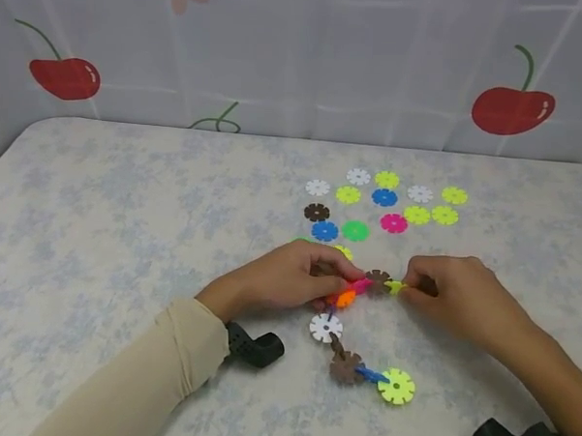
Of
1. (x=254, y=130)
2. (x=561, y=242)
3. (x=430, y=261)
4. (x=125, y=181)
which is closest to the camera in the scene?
(x=430, y=261)

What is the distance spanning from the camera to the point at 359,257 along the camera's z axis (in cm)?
54.7

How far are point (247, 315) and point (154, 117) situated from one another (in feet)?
1.262

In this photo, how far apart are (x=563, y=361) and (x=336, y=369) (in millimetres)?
185

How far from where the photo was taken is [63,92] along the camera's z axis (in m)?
0.666

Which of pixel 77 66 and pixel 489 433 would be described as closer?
pixel 489 433

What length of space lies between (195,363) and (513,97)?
20.23 inches

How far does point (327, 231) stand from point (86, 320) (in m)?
0.292

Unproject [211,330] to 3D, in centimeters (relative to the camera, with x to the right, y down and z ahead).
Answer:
(-7.1, 11.1, 41.3)

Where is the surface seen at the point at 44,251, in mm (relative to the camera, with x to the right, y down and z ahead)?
(-293, 45, 540)

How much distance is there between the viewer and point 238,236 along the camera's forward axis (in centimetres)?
56.4

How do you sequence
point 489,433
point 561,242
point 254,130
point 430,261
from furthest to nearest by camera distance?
point 254,130
point 561,242
point 430,261
point 489,433

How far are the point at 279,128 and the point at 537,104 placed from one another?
341 millimetres

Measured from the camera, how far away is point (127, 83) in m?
0.647

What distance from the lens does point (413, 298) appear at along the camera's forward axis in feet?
1.566

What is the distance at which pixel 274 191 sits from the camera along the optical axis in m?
0.615

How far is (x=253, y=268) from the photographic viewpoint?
46.0 centimetres

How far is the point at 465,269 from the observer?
0.437m

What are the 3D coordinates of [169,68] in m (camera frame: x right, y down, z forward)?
(-0.167, -0.228, 0.613)

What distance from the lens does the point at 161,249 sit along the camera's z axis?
1.802 ft

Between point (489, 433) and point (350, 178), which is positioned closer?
point (489, 433)

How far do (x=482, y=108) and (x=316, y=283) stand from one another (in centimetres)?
35.5

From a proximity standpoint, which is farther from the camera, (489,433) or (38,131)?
(38,131)
